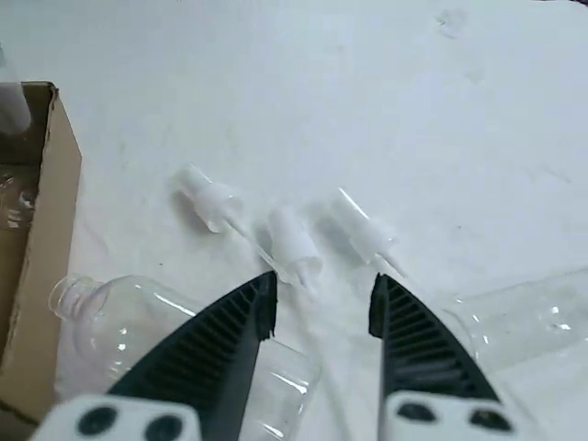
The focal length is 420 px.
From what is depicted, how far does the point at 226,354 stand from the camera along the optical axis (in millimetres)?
97

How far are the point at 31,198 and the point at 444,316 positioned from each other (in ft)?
0.726

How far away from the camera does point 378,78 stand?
1.035ft

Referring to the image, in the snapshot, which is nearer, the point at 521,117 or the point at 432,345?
the point at 432,345

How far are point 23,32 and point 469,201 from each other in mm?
339

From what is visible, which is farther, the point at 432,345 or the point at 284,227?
the point at 284,227

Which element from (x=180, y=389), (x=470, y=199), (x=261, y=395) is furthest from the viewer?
(x=470, y=199)

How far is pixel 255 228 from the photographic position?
8.90 inches

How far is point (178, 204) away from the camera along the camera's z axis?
0.231 m

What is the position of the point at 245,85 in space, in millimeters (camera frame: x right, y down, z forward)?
(-31, -91, 296)

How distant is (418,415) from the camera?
7.4 centimetres

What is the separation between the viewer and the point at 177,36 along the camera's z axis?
325mm

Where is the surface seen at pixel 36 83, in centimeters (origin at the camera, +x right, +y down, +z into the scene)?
(-11.7, -6.1, 19.4)

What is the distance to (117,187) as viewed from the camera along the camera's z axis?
0.234 m

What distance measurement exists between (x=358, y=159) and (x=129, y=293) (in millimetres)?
154

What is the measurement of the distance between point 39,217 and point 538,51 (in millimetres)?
393

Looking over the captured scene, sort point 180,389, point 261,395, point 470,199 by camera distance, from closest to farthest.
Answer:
point 180,389 < point 261,395 < point 470,199

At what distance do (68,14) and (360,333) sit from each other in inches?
12.88

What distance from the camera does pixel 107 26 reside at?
325 mm

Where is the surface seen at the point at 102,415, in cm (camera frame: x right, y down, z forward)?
(-3.3, 3.5, 7.3)

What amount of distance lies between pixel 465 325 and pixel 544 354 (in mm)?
39

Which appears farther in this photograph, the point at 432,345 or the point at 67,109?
the point at 67,109

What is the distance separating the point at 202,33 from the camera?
1.083 feet
